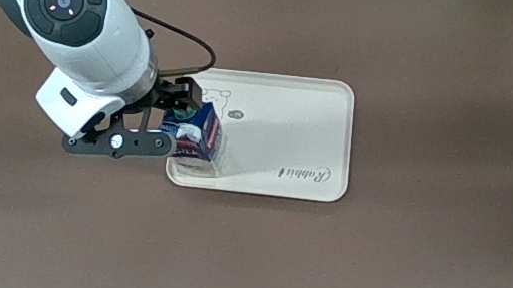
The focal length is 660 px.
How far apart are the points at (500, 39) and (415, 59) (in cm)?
16.1
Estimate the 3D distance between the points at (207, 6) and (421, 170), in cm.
48.8
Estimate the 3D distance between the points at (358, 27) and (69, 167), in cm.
57.3
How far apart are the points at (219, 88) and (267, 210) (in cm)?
23.6
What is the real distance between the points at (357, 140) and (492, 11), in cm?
36.7
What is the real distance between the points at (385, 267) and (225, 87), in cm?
41.1
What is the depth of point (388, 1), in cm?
122.8
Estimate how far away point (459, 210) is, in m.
1.088
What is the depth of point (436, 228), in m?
1.073
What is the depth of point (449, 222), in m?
1.078
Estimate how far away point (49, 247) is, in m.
1.083
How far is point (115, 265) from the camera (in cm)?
106.9
